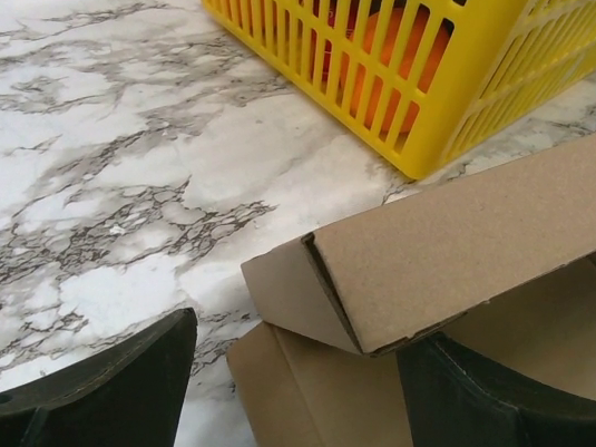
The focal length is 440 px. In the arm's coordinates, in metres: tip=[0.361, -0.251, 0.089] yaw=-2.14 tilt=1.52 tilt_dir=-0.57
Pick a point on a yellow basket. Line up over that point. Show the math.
Yellow basket: at (518, 47)
Going straight down, the gripper lands at: (294, 320)
Gap right in the image: about 0.106 m
Gap up in the image: about 0.145 m
Image right, in the arm's axes = (cos(yaw), sin(yaw)) = (cos(-2.14), sin(-2.14)) = (-0.539, -0.842)
Image up, in the arm's axes = (-sin(yaw), cos(yaw)) = (0.842, -0.539)
Move = gap right * image right + gap up * image up = 0.106 * (-0.539, -0.842) + 0.145 * (0.842, -0.539) = (0.065, -0.167) m
Target = tip + move = (0.361, -0.251) + (0.065, -0.167) = (0.426, -0.418) m
Length of the move = sqrt(0.065^2 + (-0.167)^2) = 0.179 m
Lined up before moving (within 0.02 m)? 0.179 >= 0.02, so no
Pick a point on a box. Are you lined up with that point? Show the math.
Box: at (508, 259)
Going straight down, the gripper lands at: (294, 320)
Gap right in the image: about 0.048 m
Gap up in the image: about -0.008 m (measured parallel to the ground, though from here the point appears above the landing spot)
Image right, in the arm's axes = (cos(yaw), sin(yaw)) = (cos(-2.14), sin(-2.14)) = (-0.539, -0.842)
Image up, in the arm's axes = (-sin(yaw), cos(yaw)) = (0.842, -0.539)
Move = gap right * image right + gap up * image up = 0.048 * (-0.539, -0.842) + (-0.008) * (0.842, -0.539) = (-0.033, -0.036) m
Target = tip + move = (0.361, -0.251) + (-0.033, -0.036) = (0.328, -0.287) m
Length of the move = sqrt((-0.033)^2 + (-0.036)^2) = 0.049 m
Lined up (within 0.02 m)? 0.049 >= 0.02, so no
